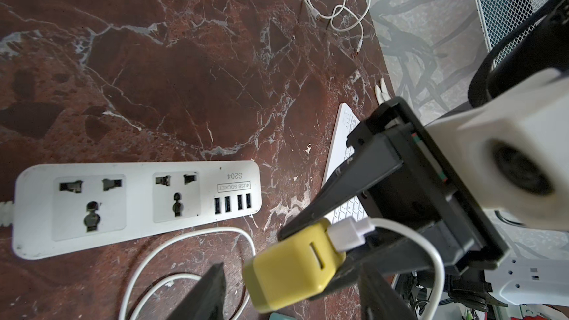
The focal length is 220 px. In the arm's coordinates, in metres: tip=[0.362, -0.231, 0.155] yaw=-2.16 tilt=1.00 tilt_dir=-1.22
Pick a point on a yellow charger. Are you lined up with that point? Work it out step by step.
Yellow charger: at (293, 268)
Going straight down, the gripper lands at: (262, 266)
Error right in the image ≈ 0.009 m
Error up in the image ≈ 0.000 m
Image right, in the arm's axes = (cos(yaw), sin(yaw)) = (cos(-2.16), sin(-2.16)) = (-0.556, -0.831)
Image up, in the arm's axes = (-sin(yaw), cos(yaw)) = (0.831, -0.556)
Move = error right × image right + error up × image up = 0.009 × (-0.556, -0.831) + 0.000 × (0.831, -0.556) = (-0.005, -0.007) m
New position = tip + move = (0.362, -0.231) + (-0.005, -0.007) = (0.357, -0.238) m
Distance to move = √((-0.005)² + (-0.007)²) = 0.009 m
Lined up (within 0.02 m)? 0.009 < 0.02, so yes
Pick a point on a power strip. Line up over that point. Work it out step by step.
Power strip: at (131, 202)
Going straight down, the gripper lands at: (262, 266)
Error right in the image ≈ -0.047 m
Error up in the image ≈ 0.031 m
Image right, in the arm's axes = (cos(yaw), sin(yaw)) = (cos(-2.16), sin(-2.16)) = (-0.556, -0.831)
Image up, in the arm's axes = (-sin(yaw), cos(yaw)) = (0.831, -0.556)
Move = error right × image right + error up × image up = -0.047 × (-0.556, -0.831) + 0.031 × (0.831, -0.556) = (0.052, 0.022) m
New position = tip + move = (0.362, -0.231) + (0.052, 0.022) = (0.414, -0.209) m
Distance to move = √(0.052² + 0.022²) = 0.056 m
Lined up to begin with (within 0.02 m)? 0.056 ≥ 0.02, so no
